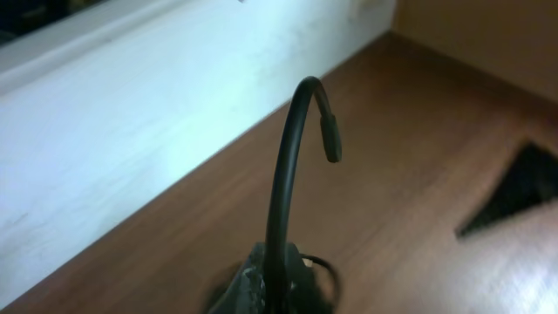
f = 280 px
What is the Euclidean distance between the surface at (423, 289) and the surface at (348, 44)?
Answer:
About 682 millimetres.
How far does the camera sit from the surface at (202, 106)?
Answer:
About 604 millimetres.
Roughly how far is the surface at (40, 64) from the surface at (202, 106) in the actual scene?
Answer:
About 279 millimetres.
Give the depth of the surface at (348, 44) relative to the camera.
Answer:
About 859 millimetres.
nearer the camera? the surface at (423, 289) or the surface at (30, 73)
Answer:
The surface at (30, 73).
Let me know the depth of the surface at (144, 100).
Answer:
About 499 millimetres.
